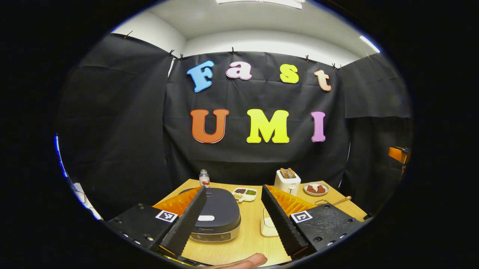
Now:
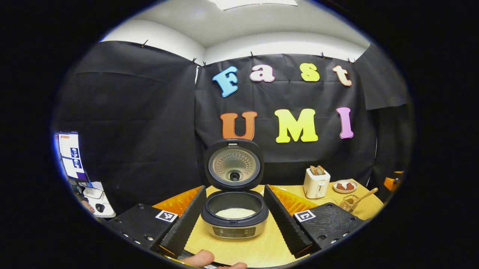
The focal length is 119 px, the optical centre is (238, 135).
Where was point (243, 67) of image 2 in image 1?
[220, 63]
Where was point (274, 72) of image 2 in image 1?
[252, 70]
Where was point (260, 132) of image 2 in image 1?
[231, 131]
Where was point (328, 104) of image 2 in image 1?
[303, 107]
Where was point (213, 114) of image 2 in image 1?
[183, 110]
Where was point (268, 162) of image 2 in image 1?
[237, 162]
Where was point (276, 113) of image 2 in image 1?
[248, 112]
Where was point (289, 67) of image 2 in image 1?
[269, 67]
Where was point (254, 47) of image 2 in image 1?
[237, 43]
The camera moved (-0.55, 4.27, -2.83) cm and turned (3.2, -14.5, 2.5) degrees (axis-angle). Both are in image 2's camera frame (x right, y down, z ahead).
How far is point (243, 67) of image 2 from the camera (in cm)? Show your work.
In image 1: (220, 63)
Lens distortion: too large to triangulate
Estimated depth ≈ 96.8 cm
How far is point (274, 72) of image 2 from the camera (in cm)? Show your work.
In image 1: (252, 70)
Lens distortion: too large to triangulate
Estimated depth ≈ 89.1 cm
